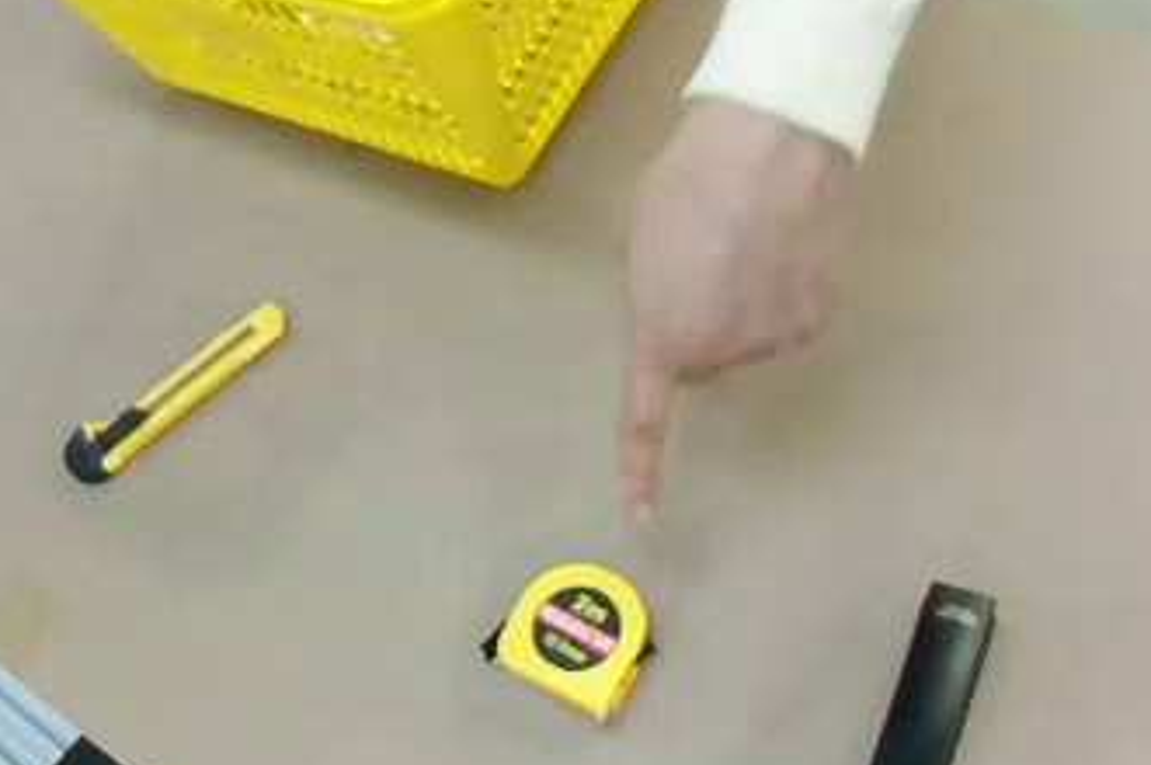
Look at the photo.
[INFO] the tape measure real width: 6.2 cm
